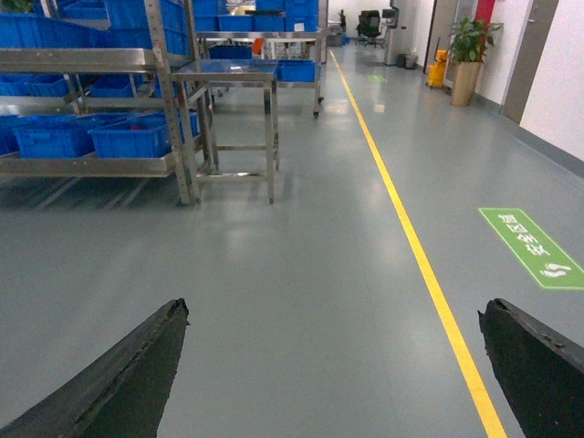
Where along the depth axis is pixel <155, 22>, counting from the camera? Round it. Tell me briefly.
=> 1.8 meters from the camera.
Of pixel <190, 149> and pixel <153, 21>, which has the smaller depth? Tell me briefly.
=> I'd say pixel <153, 21>.
Checking: how far is pixel <27, 132> from my camera right now? Round it. Tell me briefly.
=> I'd estimate 2.0 meters.
Is pixel <125, 33> nearer to the camera than pixel <59, 416>, or the other way round? Tell me briefly.
=> Should be pixel <59, 416>.
How far is pixel <118, 134> from where the picture was taken? Round it. Tell me briefly.
=> Maybe 1.9 meters.
